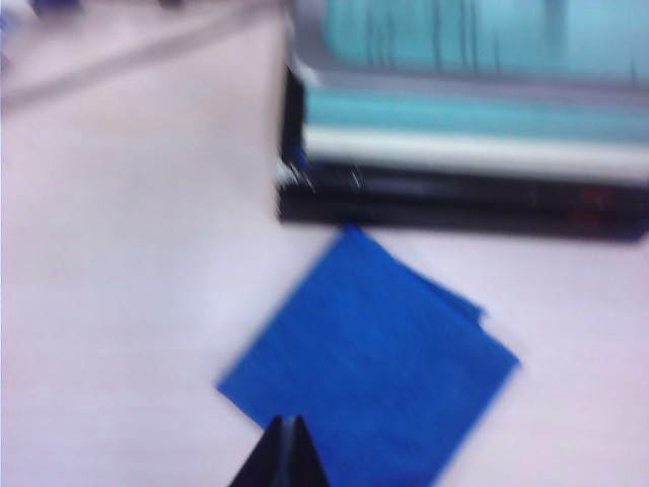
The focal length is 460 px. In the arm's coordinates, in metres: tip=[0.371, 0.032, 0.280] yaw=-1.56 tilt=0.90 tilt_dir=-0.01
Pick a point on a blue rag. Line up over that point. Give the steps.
Blue rag: pixel (388, 365)
Going straight down, the gripper lands at: (308, 414)
Offset right in the image ≈ 0.056 m
Offset up in the image ≈ 0.034 m
Image right, in the arm's axes = (cos(yaw), sin(yaw)) = (cos(-1.56), sin(-1.56)) = (0.011, -1.000)
Image up, in the arm's axes = (-sin(yaw), cos(yaw)) = (1.000, 0.011)
Move = offset right * image right + offset up * image up = 0.056 * (0.011, -1.000) + 0.034 * (1.000, 0.011) = (0.035, -0.056) m
Goal = tip + move = (0.371, 0.032) + (0.035, -0.056) = (0.406, -0.024) m
Length of the move = sqrt(0.035^2 + (-0.056)^2) = 0.066 m
Already lined up (within 0.02 m)? 0.066 >= 0.02, so no
